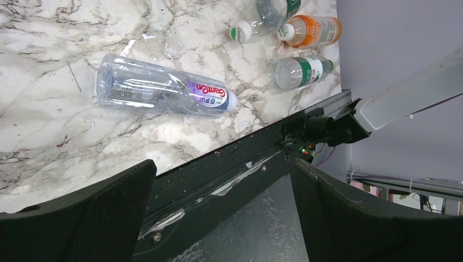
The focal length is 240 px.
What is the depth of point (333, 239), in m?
0.089
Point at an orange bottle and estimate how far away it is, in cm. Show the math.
Pixel: (307, 31)
Endpoints: (309, 16), (309, 46)
Apparent size = 46 - 16 = 30 px
Physical size ≈ 5.6 cm
Depth = focal length · physical size / apparent size = 240 · 5.6 / 30 = 44.8 cm
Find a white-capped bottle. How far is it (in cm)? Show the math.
Pixel: (140, 87)
Endpoints: (97, 77), (234, 108)
Apparent size = √((234 - 97)² + (108 - 77)²) = 140 px
Physical size ≈ 17.7 cm
Depth = focal length · physical size / apparent size = 240 · 17.7 / 140 = 30.3 cm
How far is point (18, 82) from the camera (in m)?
0.212
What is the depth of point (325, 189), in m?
0.097
